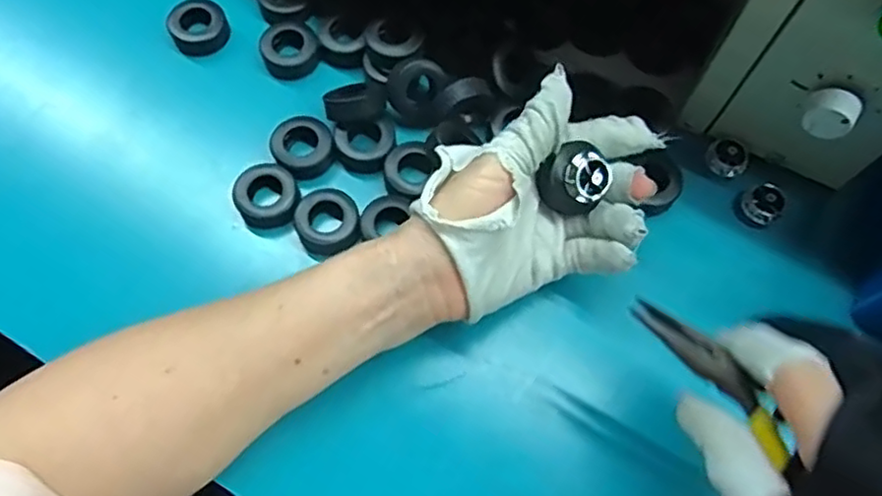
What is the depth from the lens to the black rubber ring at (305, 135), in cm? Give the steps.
Edges: (269, 147), (333, 147)
True span across the view ≈ 3.9 cm
Apparent span = 333 − 269 = 64 px
Focal length ≈ 650 px
Depth = focal length × true span / apparent span = 650 × 3.9 / 64 = 39.6 cm
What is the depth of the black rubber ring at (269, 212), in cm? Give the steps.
Edges: (231, 196), (299, 196)
True span across the view ≈ 4.1 cm
Apparent span = 299 − 231 = 68 px
Depth = focal length × true span / apparent span = 650 × 4.1 / 68 = 39.2 cm
